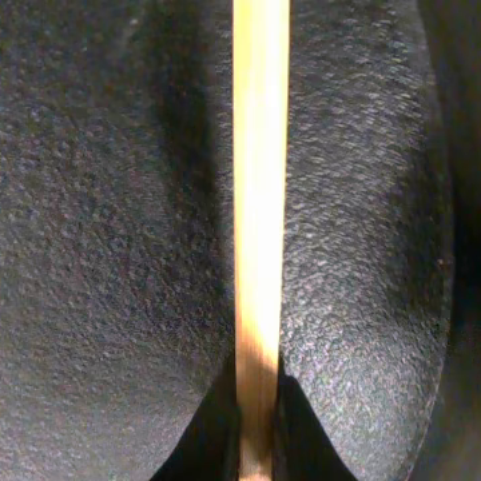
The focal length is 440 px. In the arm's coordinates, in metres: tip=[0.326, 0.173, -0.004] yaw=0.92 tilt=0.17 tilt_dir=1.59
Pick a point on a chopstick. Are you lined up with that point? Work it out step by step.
Chopstick: pixel (261, 161)
Spot straight below the gripper: (253, 398)
Gap right in the picture ~ -0.001 m
Gap up in the picture ~ 0.054 m
Picture right, in the arm's axes = (cos(yaw), sin(yaw)) = (cos(0.92), sin(0.92)) = (0.606, 0.796)
Picture up, in the arm's axes = (-sin(yaw), cos(yaw)) = (-0.796, 0.606)
Move = gap right * picture right + gap up * picture up = -0.001 * (0.606, 0.796) + 0.054 * (-0.796, 0.606) = (-0.044, 0.032) m
Goal = tip + move = (0.326, 0.173) + (-0.044, 0.032) = (0.282, 0.205) m
Length of the move = sqrt((-0.044)**2 + 0.032**2) = 0.054 m
Lined up (within 0.02 m)? 0.054 >= 0.02, so no
